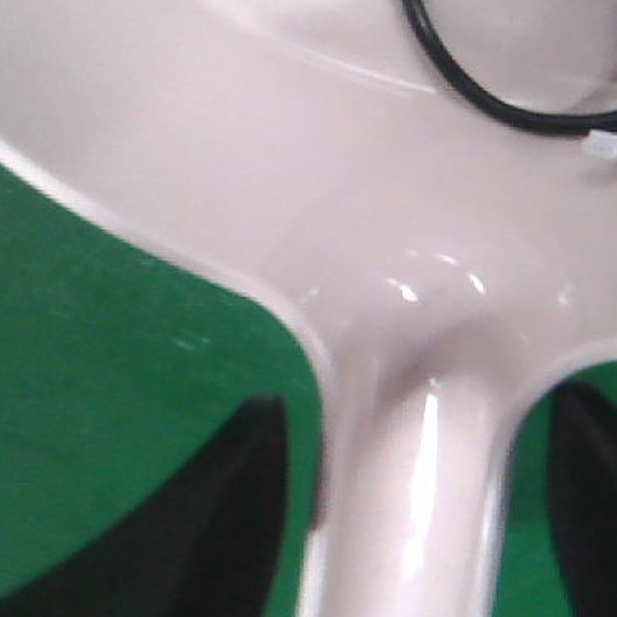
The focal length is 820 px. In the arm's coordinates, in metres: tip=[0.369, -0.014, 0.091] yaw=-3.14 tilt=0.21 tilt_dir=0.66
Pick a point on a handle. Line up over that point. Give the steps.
Handle: pixel (408, 527)
Where the gripper would land: (416, 445)
Error right in the picture ≈ 0.000 m
Error up in the picture ≈ -0.009 m
Picture right, in the arm's axes = (cos(yaw), sin(yaw)) = (cos(-3.14), sin(-3.14)) = (-1.000, -0.002)
Picture up, in the arm's axes = (-sin(yaw), cos(yaw)) = (0.002, -1.000)
Move = error right × picture right + error up × picture up = 0.000 × (-1.000, -0.002) + (-0.009) × (0.002, -1.000) = (0.000, 0.009) m
Goal = tip + move = (0.369, -0.014) + (0.000, 0.009) = (0.369, -0.005) m
Length of the move = √(0.000² + 0.009²) = 0.009 m
Lined up before moving (within 0.02 m)? 0.009 < 0.02, so yes
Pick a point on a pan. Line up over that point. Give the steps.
Pan: pixel (243, 129)
Where the gripper would land: (416, 445)
Error right in the picture ≈ -0.034 m
Error up in the picture ≈ 0.035 m
Picture right, in the arm's axes = (cos(yaw), sin(yaw)) = (cos(-3.14), sin(-3.14)) = (-1.000, -0.002)
Picture up, in the arm's axes = (-sin(yaw), cos(yaw)) = (0.002, -1.000)
Move = error right × picture right + error up × picture up = -0.034 × (-1.000, -0.002) + 0.035 × (0.002, -1.000) = (0.034, -0.035) m
Goal = tip + move = (0.369, -0.014) + (0.034, -0.035) = (0.403, -0.049) m
Length of the move = √(0.034² + (-0.035)²) = 0.049 m
Lined up before moving (within 0.02 m)? 0.049 ≥ 0.02, so no
